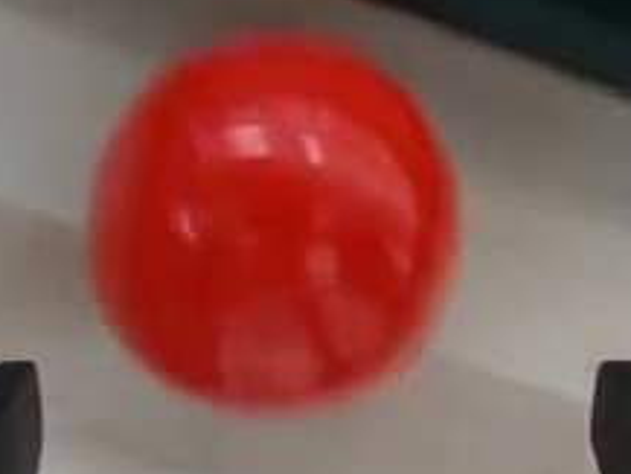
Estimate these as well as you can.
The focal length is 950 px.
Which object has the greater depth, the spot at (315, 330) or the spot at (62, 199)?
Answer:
the spot at (62, 199)
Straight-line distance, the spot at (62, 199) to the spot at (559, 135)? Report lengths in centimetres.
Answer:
roughly 8.6 centimetres
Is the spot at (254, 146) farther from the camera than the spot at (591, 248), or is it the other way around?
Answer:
the spot at (591, 248)
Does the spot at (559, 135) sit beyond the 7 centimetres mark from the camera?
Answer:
yes
